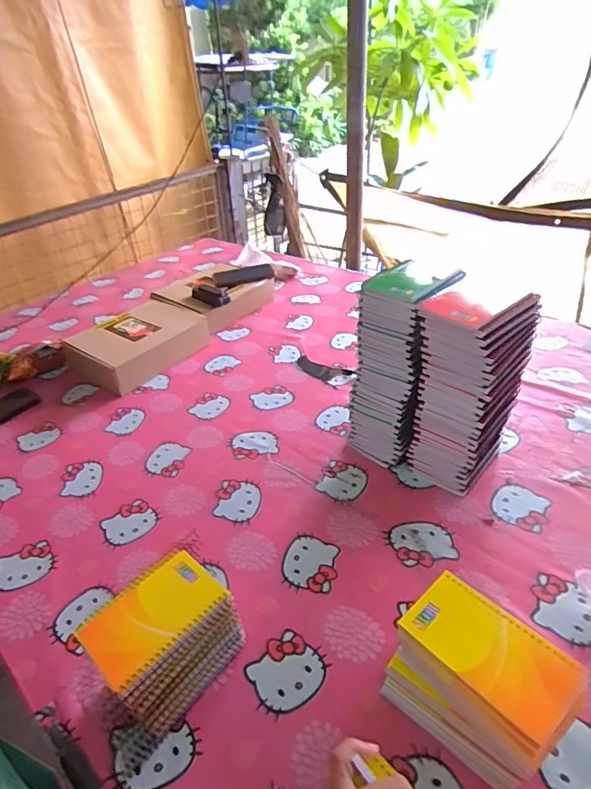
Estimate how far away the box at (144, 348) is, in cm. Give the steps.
Edges: (78, 375), (203, 316)
Real span ~ 32.2 cm
Apparent span = sqrt((203 - 78)**2 + (375 - 316)**2) = 138 px
Focal length ~ 480 px
Depth = focal length * real span / apparent span = 480 * 32.2 / 138 = 112.0 cm
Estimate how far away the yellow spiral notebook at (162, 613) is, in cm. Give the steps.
Edges: (94, 666), (202, 567)
Real span ~ 14.7 cm
Apparent span = sqrt((202 - 94)**2 + (666 - 567)**2) = 147 px
Depth = focal length * real span / apparent span = 480 * 14.7 / 147 = 48.0 cm
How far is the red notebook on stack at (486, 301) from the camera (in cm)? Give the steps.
Edges: (429, 298), (539, 315)
Real span ~ 13.7 cm
Apparent span = sqrt((539 - 429)**2 + (315 - 298)**2) = 111 px
Depth = focal length * real span / apparent span = 480 * 13.7 / 111 = 59.2 cm
